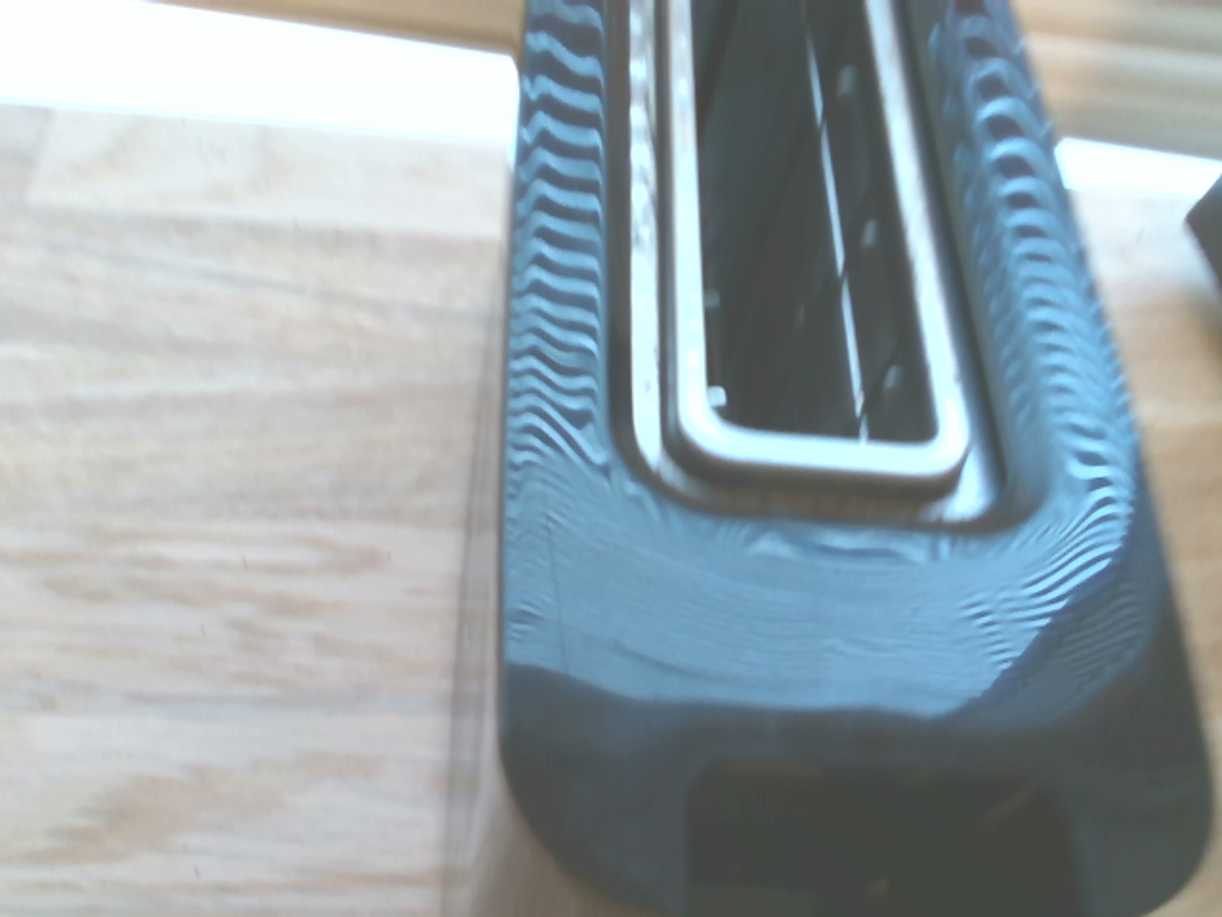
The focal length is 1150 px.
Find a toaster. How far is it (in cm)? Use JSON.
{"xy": [823, 572], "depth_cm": 12.9}
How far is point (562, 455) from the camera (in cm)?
13.3
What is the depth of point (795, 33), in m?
0.212
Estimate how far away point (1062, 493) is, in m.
0.140
